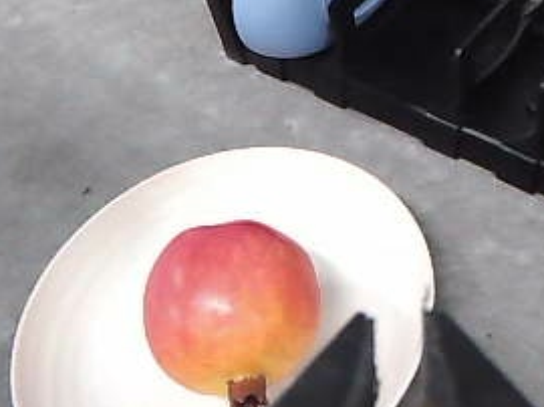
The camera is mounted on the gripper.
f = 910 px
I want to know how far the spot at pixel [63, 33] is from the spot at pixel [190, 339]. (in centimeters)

about 33.2 cm

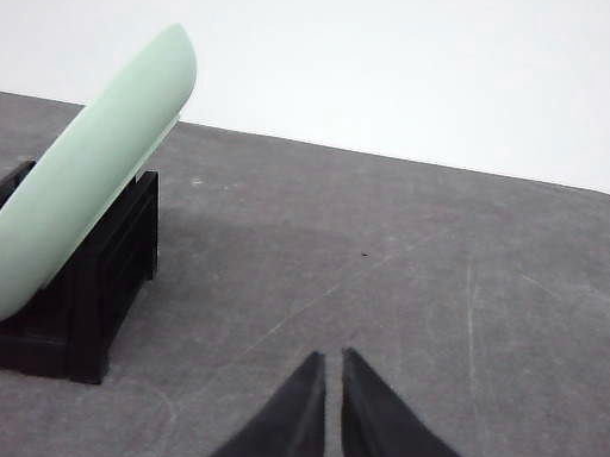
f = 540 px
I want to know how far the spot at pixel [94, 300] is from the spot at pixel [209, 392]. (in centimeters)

about 8.0 cm

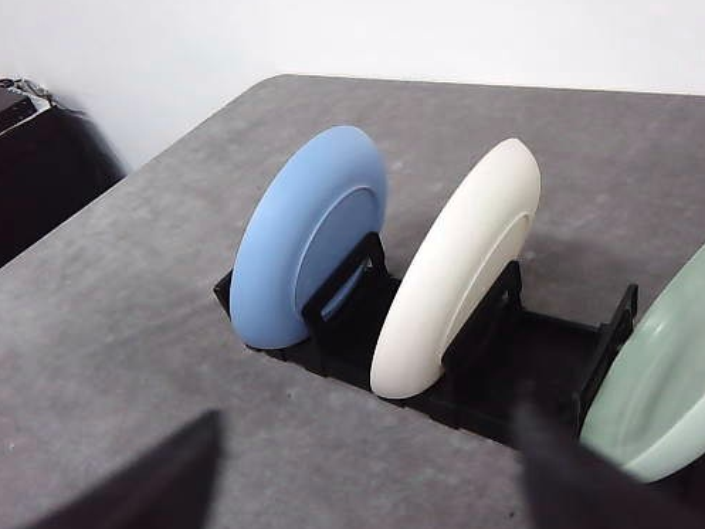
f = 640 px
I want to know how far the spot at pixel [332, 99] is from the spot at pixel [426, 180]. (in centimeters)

about 31.1 cm

